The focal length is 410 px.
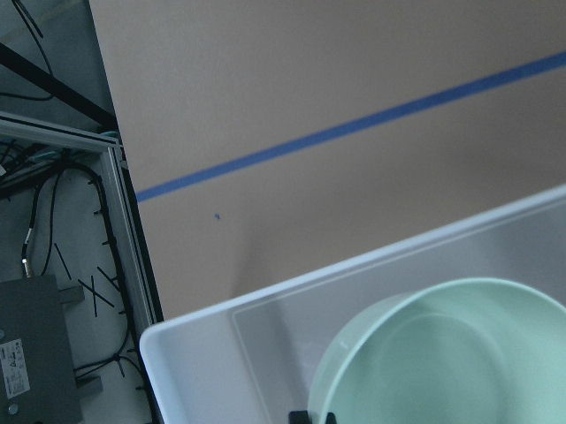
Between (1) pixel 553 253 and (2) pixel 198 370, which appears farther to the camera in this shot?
(2) pixel 198 370

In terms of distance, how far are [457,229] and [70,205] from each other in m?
1.310

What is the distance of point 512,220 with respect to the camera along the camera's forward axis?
289 millimetres

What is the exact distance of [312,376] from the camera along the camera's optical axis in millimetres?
335

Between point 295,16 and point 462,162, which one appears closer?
point 462,162

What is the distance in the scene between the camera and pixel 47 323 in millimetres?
1189

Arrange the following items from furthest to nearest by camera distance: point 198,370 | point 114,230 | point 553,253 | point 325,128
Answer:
point 114,230 → point 198,370 → point 325,128 → point 553,253

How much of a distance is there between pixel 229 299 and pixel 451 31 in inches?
10.90

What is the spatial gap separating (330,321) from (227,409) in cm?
12.3

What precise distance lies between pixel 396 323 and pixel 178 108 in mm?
268

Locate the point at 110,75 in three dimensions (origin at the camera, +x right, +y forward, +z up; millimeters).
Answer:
(-169, 400, 135)

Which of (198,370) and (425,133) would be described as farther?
(198,370)

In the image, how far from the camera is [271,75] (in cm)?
34.8

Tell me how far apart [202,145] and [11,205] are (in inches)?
53.13

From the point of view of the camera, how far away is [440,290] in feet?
0.675

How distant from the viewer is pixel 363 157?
1.061 feet

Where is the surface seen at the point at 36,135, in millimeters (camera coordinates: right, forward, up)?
(-627, 1043, 201)

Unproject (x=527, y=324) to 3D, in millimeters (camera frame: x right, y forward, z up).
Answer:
(120, 202, -54)

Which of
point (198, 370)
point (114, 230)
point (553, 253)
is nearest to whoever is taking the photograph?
point (553, 253)

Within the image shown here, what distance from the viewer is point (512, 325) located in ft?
0.681

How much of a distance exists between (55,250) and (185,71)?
120.1cm

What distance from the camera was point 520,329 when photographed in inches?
8.09

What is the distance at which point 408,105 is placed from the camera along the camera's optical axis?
313mm
